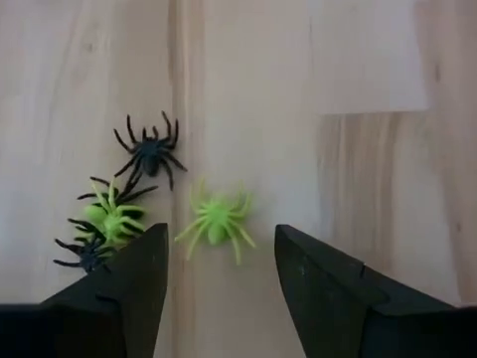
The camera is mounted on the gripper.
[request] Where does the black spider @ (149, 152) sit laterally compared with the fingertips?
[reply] Left 0.028m
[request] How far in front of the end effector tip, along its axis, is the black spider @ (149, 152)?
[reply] 0.031m
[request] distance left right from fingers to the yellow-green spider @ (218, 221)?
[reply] Left 0.001m
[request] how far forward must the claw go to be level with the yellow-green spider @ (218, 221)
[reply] 0.014m
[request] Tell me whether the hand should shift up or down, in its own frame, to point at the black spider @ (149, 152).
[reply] Up
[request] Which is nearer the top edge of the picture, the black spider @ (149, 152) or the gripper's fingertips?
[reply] The black spider @ (149, 152)
